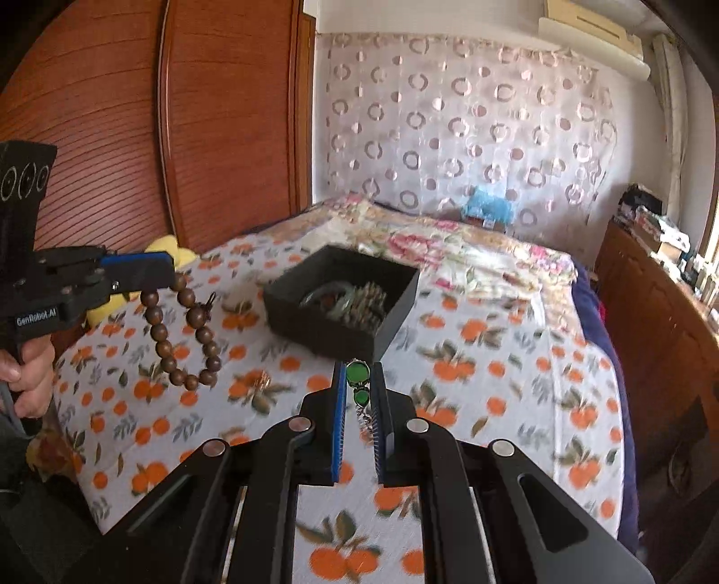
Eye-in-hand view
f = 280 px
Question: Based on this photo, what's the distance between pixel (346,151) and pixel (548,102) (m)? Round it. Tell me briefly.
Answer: Close to 1.7 meters.

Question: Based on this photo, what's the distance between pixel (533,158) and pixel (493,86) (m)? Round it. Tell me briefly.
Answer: Close to 0.6 meters.

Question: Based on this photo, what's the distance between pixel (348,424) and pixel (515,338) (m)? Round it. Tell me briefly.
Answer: Close to 0.2 meters.

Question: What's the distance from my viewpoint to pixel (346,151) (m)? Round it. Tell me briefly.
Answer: That's 2.0 meters.

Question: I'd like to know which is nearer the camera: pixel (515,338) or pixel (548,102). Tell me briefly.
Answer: Closer: pixel (515,338)

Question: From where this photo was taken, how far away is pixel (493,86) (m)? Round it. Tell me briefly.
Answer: I'd estimate 1.3 meters.

